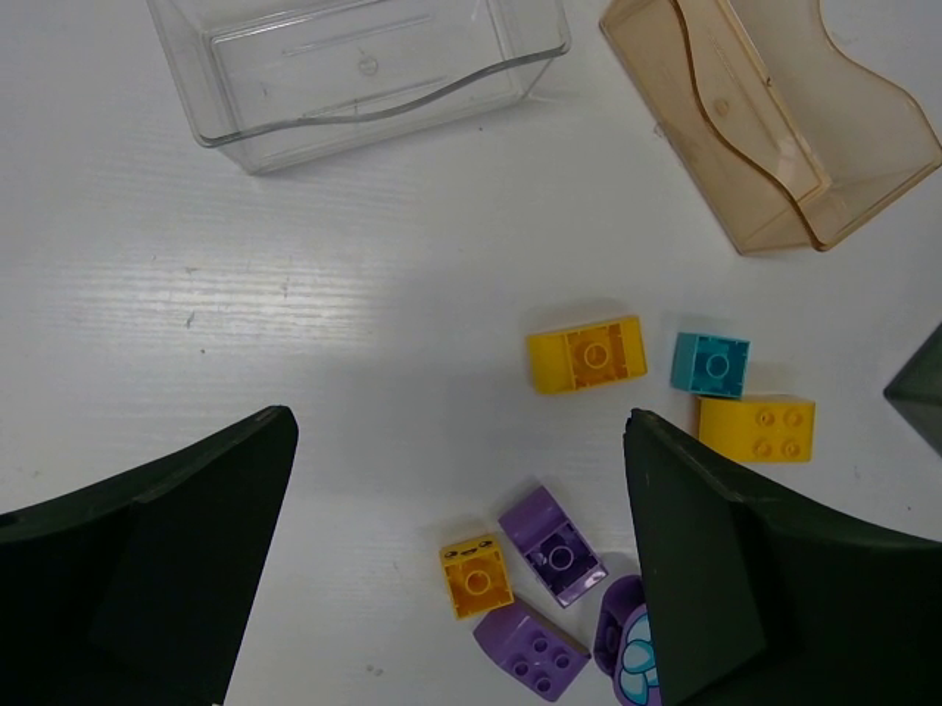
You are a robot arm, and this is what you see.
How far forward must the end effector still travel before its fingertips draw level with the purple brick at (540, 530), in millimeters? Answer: 40 millimeters
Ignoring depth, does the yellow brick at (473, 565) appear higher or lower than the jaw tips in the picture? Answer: lower
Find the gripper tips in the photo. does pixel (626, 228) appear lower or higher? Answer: higher
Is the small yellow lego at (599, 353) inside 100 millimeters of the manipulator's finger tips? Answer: nope
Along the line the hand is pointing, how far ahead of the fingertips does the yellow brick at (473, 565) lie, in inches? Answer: 1.0 inches
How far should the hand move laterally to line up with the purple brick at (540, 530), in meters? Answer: right: 0.042 meters
